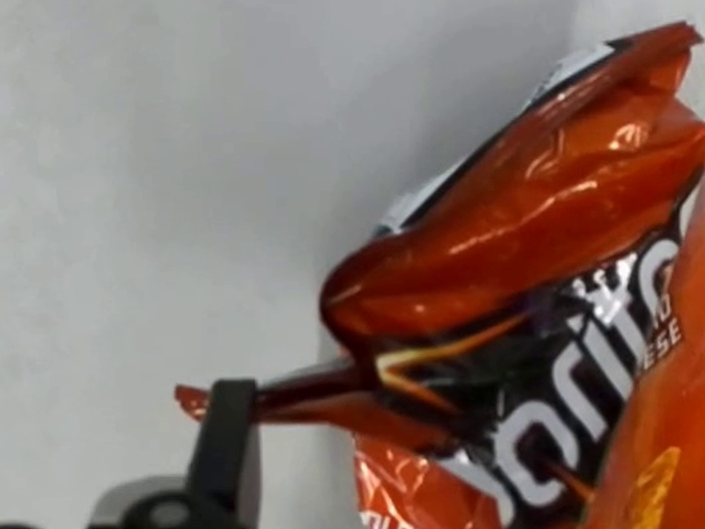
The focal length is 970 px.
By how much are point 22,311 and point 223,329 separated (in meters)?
0.047

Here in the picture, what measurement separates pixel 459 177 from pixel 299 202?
60 millimetres

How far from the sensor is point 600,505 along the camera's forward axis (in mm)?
164

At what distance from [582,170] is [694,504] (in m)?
0.087

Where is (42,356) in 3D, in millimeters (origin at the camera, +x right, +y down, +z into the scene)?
(-73, 22, 227)

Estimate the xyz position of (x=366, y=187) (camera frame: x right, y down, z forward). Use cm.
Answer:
(0.3, -1.7, 21.7)

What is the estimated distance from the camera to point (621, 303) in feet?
0.520

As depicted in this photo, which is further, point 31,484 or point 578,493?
point 31,484

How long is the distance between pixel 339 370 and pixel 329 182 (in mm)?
69

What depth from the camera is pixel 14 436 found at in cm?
23.3

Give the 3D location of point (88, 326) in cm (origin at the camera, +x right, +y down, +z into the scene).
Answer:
(-6.1, 1.4, 22.5)

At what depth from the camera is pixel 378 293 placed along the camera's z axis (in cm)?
15.7

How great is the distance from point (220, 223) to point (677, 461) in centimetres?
11.1

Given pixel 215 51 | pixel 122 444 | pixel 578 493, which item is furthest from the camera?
pixel 122 444

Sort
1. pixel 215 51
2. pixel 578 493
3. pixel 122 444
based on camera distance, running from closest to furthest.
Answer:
pixel 578 493 < pixel 215 51 < pixel 122 444

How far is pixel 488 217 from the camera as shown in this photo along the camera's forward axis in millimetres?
165

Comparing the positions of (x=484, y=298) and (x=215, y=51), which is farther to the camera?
(x=215, y=51)

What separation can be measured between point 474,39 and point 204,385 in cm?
10.0

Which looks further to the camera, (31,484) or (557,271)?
(31,484)

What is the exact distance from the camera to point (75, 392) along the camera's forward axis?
0.230 metres

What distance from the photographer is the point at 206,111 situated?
0.212 m

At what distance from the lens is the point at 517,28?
0.683 ft

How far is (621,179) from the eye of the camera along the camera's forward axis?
17.0 cm
